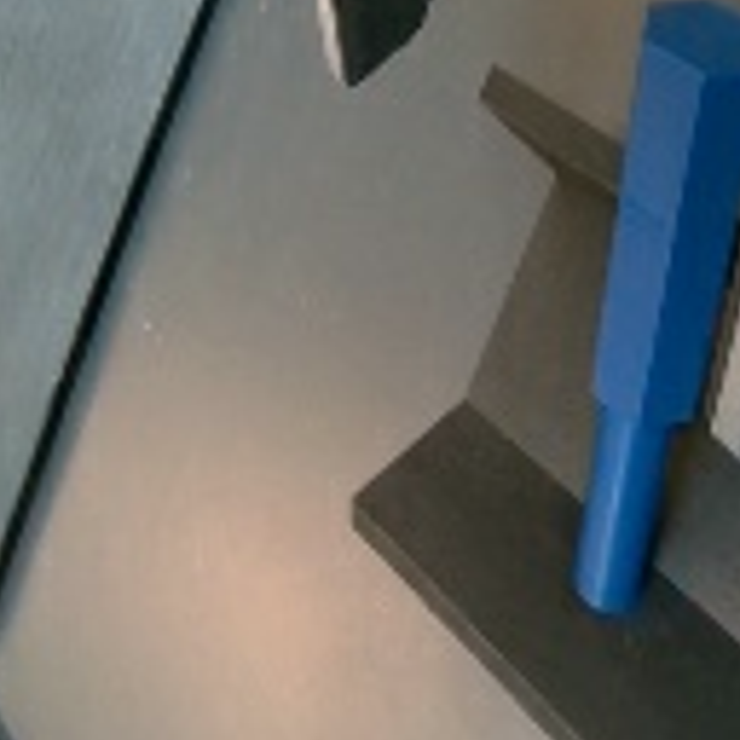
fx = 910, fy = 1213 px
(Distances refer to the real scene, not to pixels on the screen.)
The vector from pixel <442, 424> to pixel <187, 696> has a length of 11.8 cm.
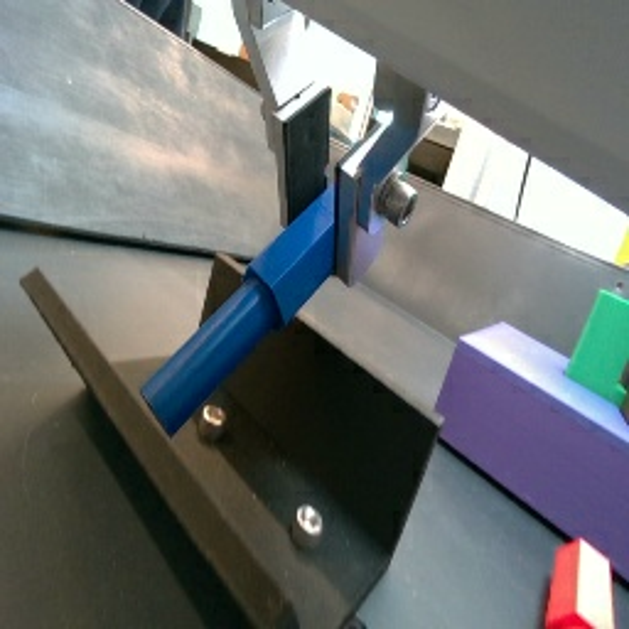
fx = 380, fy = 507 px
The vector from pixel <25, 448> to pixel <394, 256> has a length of 52.1 cm.
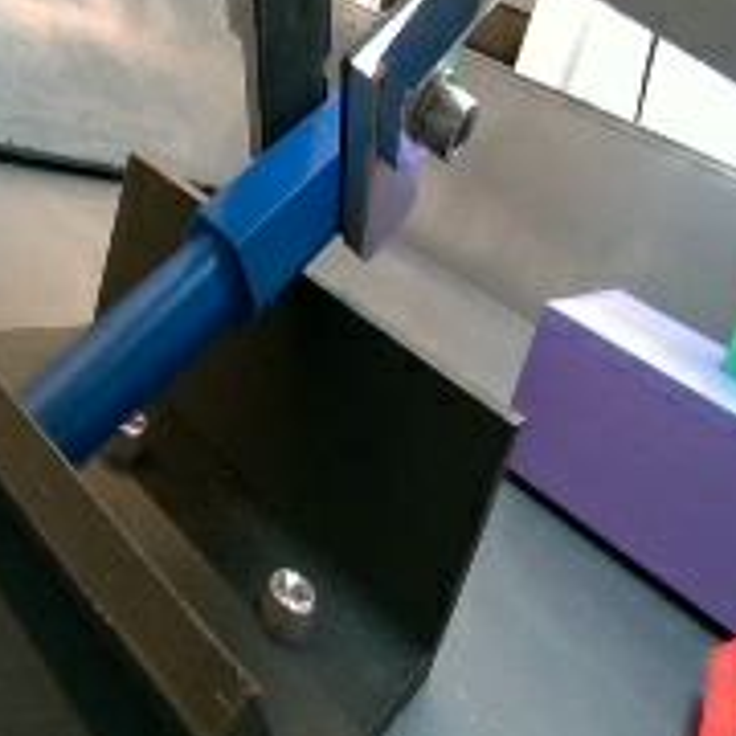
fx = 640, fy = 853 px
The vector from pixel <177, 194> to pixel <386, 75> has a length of 7.3 cm.
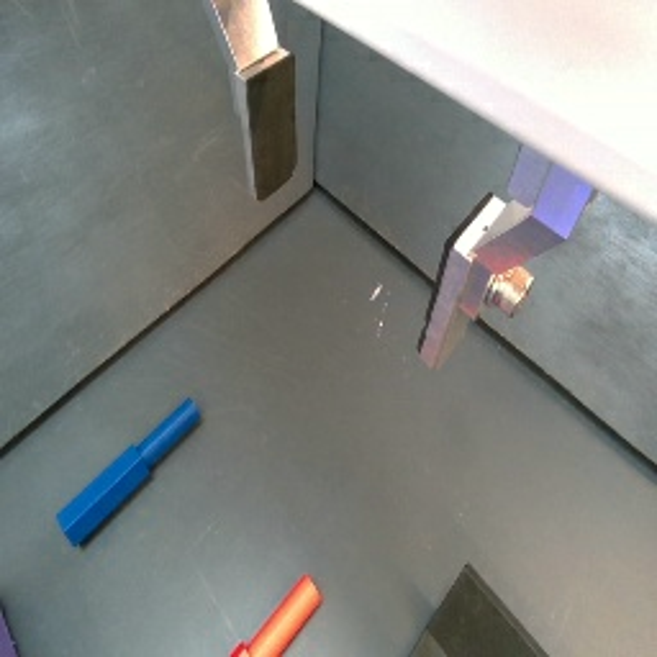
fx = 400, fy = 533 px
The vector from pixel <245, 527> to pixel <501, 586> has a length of 16.8 cm.
